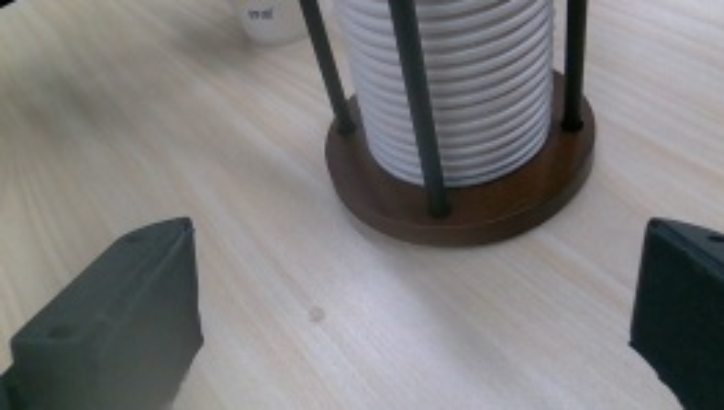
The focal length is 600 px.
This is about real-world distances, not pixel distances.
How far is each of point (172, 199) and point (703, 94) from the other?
22.9 cm

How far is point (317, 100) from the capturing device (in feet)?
0.965

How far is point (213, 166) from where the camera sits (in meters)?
0.277

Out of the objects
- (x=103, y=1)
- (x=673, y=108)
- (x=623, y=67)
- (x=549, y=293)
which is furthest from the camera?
(x=103, y=1)

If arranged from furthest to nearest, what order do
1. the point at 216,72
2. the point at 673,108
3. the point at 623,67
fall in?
the point at 216,72, the point at 623,67, the point at 673,108

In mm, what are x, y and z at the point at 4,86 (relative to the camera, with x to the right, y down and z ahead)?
(-226, -75, 376)

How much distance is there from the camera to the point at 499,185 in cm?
21.5

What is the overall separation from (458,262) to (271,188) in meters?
0.091

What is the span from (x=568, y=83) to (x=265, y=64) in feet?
0.560

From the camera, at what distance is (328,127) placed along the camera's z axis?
0.848 feet

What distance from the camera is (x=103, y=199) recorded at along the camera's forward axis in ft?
0.912

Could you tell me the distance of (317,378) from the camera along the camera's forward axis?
7.61 inches

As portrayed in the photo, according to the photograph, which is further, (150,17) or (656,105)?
(150,17)

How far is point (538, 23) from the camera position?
0.186 m

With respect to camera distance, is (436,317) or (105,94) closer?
(436,317)

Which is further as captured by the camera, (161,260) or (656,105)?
(656,105)

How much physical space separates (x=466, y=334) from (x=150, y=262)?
0.430 feet

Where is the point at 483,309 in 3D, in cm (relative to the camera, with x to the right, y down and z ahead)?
(4.0, 3.5, 19.7)

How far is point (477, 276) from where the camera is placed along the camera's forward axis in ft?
0.677

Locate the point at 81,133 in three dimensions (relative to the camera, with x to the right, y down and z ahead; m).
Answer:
(-0.150, -0.038, 0.320)

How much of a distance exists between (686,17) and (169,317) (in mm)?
281

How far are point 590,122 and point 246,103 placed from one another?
166 millimetres

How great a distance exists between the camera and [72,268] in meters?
0.251
